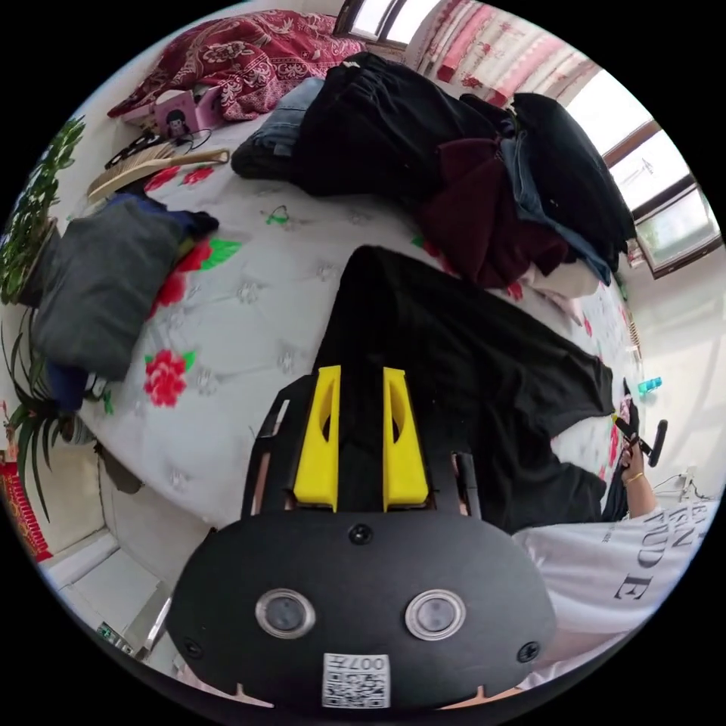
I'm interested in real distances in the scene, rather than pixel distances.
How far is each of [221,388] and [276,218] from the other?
25.5cm

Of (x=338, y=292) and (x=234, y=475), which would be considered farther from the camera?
(x=338, y=292)

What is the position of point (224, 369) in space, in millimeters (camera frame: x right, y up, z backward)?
(-164, 0, -211)

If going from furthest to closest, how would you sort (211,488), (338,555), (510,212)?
(510,212), (211,488), (338,555)

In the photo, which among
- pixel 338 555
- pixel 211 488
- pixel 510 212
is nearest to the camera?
pixel 338 555

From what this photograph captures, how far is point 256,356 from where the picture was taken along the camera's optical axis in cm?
22.3

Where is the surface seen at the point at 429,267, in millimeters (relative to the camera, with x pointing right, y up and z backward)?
(96, 155, -295)

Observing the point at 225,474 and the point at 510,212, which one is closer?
the point at 225,474

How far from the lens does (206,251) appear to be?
0.222m

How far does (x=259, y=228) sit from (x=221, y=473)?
1.080ft

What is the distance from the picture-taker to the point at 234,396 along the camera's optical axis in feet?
0.686

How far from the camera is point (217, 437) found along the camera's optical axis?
19.5cm

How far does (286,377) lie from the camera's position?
0.746 ft

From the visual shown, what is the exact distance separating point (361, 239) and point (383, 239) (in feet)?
0.118

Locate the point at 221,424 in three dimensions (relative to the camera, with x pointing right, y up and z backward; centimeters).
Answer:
(-16.2, -6.2, -19.9)

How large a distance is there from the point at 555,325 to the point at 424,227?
0.388 m

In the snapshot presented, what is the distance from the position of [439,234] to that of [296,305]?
0.808ft

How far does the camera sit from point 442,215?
0.261 meters

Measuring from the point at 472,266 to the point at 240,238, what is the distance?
1.172 feet

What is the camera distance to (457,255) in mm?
296

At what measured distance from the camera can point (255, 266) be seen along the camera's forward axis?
0.781ft

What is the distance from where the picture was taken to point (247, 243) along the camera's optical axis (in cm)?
24.0

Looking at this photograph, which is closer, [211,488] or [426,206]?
[211,488]
